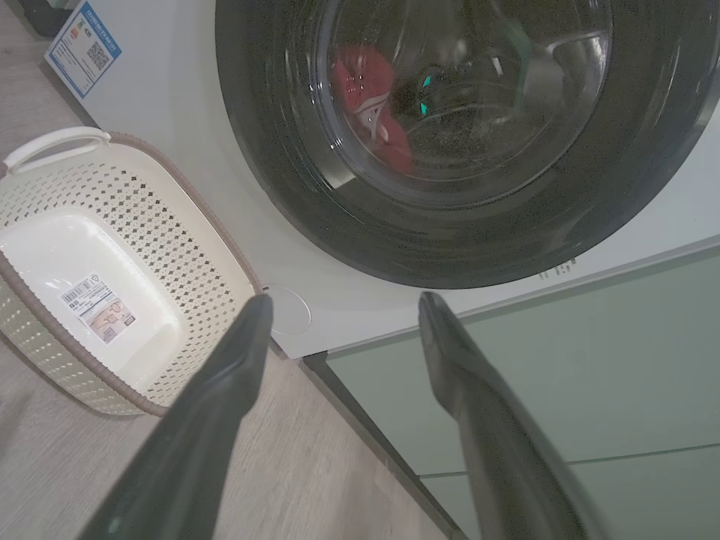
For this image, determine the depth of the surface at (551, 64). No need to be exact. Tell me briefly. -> The surface at (551, 64) is at a depth of 41 cm.
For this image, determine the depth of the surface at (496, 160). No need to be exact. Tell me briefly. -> The surface at (496, 160) is at a depth of 48 cm.
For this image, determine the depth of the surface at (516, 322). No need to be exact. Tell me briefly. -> The surface at (516, 322) is at a depth of 58 cm.
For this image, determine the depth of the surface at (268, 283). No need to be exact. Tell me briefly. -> The surface at (268, 283) is at a depth of 64 cm.
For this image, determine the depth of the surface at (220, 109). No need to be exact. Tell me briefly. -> The surface at (220, 109) is at a depth of 49 cm.
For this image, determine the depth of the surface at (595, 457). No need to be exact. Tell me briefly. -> The surface at (595, 457) is at a depth of 72 cm.
